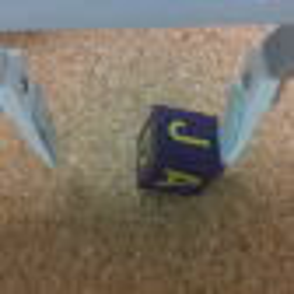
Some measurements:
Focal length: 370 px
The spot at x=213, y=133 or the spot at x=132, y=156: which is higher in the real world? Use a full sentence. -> The one that's higher is the spot at x=213, y=133.
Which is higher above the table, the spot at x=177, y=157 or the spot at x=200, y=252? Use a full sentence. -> Of the spot at x=177, y=157 and the spot at x=200, y=252, the spot at x=177, y=157 is higher.
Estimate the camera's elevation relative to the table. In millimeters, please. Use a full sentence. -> The lens's height over the table is 189 mm.
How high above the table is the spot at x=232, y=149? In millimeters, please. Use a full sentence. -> Relative to the table, the height of the spot at x=232, y=149 is 40 mm.
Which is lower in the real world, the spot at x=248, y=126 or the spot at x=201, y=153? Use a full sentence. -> The one that's lower is the spot at x=201, y=153.
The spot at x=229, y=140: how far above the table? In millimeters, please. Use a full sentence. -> Relative to the table, the height of the spot at x=229, y=140 is 43 mm.
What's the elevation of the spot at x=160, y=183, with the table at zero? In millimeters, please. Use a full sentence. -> Relative to the table, the height of the spot at x=160, y=183 is 17 mm.
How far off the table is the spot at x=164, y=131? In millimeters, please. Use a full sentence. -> Relative to the table, the height of the spot at x=164, y=131 is 32 mm.
